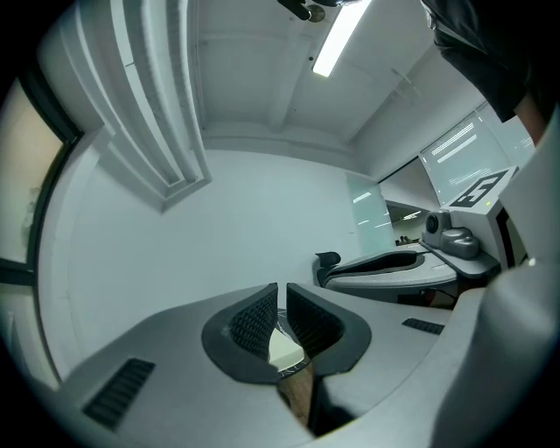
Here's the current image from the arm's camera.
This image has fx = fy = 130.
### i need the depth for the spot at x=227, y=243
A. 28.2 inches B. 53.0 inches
B

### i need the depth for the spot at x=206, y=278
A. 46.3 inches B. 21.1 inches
A

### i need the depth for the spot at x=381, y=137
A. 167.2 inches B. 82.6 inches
B

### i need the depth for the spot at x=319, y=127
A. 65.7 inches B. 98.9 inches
B

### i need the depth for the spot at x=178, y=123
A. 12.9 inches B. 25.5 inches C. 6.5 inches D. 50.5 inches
D

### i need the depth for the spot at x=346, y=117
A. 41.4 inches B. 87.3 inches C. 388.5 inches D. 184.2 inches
B

